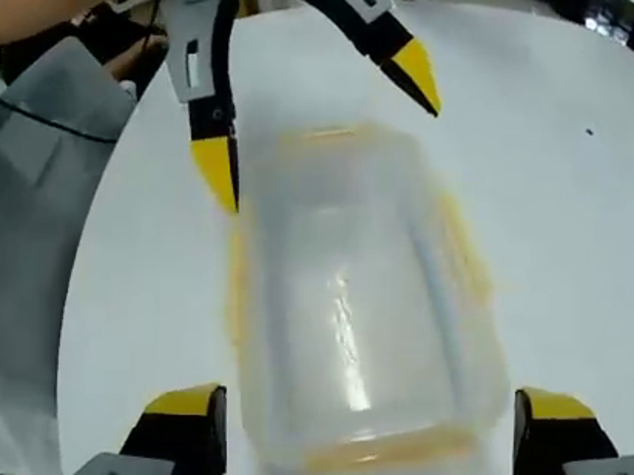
**the spot at <242, 293> vs the spot at <466, 352>, which is further away**
The spot at <242, 293>.

**Find the depth of the spot at <539, 164>.**
255 millimetres.

**What's the distance to the spot at <270, 119> from the camera position?**
329 millimetres.

